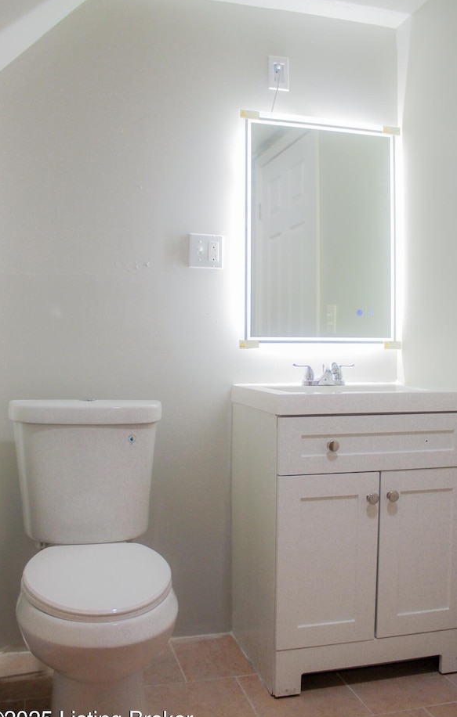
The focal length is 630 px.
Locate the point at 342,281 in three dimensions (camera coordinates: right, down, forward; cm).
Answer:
(40, -27, 220)

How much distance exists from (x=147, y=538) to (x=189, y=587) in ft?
0.72

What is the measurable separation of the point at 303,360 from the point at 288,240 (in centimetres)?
42

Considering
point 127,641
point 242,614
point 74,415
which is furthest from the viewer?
point 242,614

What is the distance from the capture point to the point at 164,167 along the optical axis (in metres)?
2.03

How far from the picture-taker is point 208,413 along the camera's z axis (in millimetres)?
2074

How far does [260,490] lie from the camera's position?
70.3 inches

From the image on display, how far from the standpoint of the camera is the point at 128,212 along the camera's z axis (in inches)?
78.8

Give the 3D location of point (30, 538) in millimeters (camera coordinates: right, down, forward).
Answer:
(-578, 529, 1836)

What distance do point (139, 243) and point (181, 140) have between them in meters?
0.37

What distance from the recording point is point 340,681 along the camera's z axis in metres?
1.78

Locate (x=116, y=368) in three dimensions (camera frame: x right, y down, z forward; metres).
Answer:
(-0.36, 0.03, 1.99)

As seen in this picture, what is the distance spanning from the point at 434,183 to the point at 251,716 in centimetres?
167

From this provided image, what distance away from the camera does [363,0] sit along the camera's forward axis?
2.09 metres

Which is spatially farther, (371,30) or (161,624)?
(371,30)

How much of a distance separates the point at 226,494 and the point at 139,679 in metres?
0.74

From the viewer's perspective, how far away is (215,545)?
6.85 ft

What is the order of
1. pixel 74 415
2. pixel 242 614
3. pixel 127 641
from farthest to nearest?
pixel 242 614
pixel 74 415
pixel 127 641

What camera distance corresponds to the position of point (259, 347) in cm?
212

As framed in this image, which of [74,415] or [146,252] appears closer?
[74,415]

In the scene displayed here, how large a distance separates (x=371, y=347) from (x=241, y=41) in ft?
3.72

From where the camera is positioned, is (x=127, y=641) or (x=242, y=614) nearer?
(x=127, y=641)

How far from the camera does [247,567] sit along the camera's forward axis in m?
1.93
